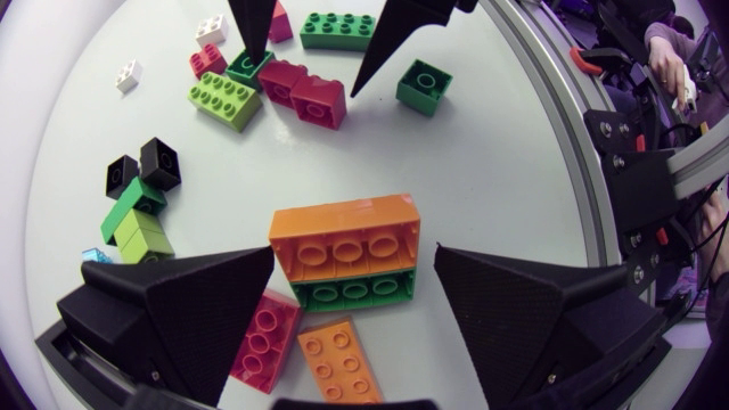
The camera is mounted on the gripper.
Pixel (x=535, y=21) sits 17.7cm from the camera.
Along the camera's viewing axis, pixel (x=334, y=302) is 13.4cm out.
The distance between the lens and pixel (x=371, y=298) is 13.4cm.
Of the two, pixel (x=415, y=19) and pixel (x=293, y=311), the farther is pixel (x=293, y=311).
The z-distance from the camera to pixel (x=537, y=239) is 15.1cm.
